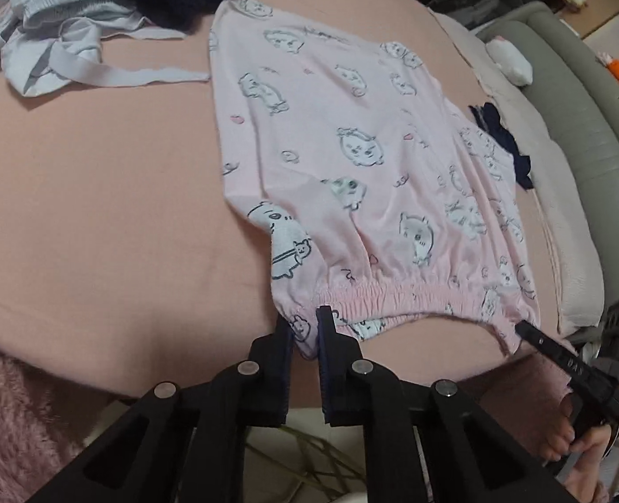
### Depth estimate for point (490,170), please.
roughly 0.257 m

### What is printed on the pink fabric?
It is printed with small white cartoon animal characters drawn in dark outlines.

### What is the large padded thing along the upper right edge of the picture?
It is a greyish-green cushioned piece that looks like part of a sofa.

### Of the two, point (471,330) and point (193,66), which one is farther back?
point (471,330)

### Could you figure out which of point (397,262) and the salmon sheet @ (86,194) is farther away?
point (397,262)

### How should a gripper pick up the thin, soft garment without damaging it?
Pinch an edge gently and lift slowly

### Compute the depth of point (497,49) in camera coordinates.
roughly 0.689 m

